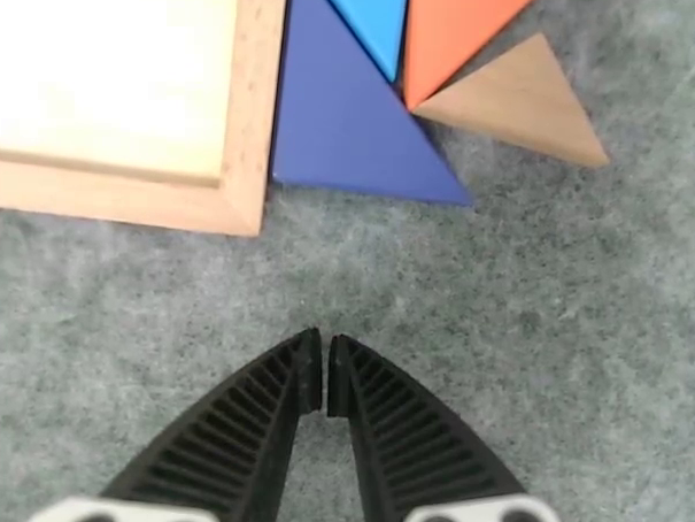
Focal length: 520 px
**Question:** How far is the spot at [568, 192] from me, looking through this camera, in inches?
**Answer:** The depth is 5.3 inches.

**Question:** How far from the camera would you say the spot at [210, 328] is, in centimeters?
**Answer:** I'd estimate 12.8 centimeters.

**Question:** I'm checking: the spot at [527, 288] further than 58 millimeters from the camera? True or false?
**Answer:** True.

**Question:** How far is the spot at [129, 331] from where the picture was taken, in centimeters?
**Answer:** It's 12.6 centimeters away.

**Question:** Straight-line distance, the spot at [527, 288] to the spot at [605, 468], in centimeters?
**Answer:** They're about 5.9 centimeters apart.

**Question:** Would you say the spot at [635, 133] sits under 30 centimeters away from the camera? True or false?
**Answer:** True.

